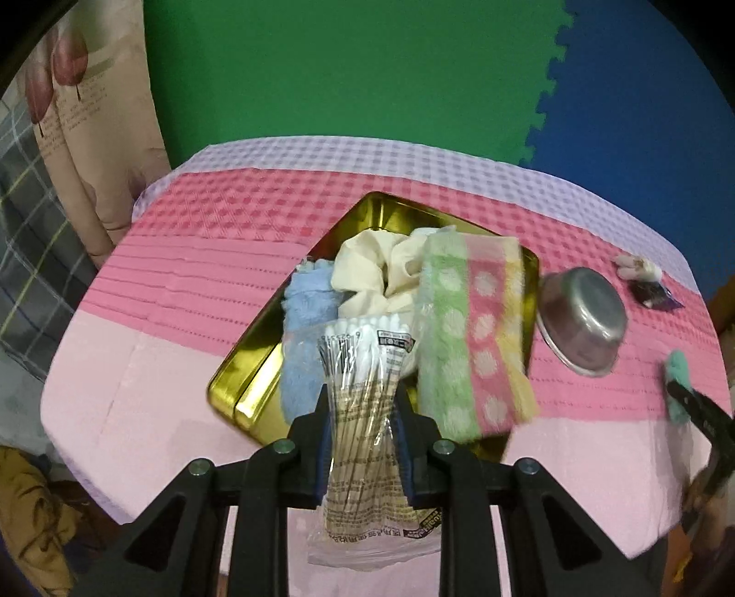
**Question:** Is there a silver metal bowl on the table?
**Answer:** Yes, a silver metal bowl is on the table.

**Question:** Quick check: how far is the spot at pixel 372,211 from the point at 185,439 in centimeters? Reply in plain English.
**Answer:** The distance from the spot at pixel 372,211 to the point at 185,439 is 26cm.

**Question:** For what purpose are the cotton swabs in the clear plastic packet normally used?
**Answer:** Cleaning small areas or applying products

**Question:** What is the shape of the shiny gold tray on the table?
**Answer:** The gold tray is rectangular with rounded corners.

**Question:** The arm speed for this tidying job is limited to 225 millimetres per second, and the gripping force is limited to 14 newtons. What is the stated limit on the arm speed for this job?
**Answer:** The arm speed is limited to 225 millimetres per second.

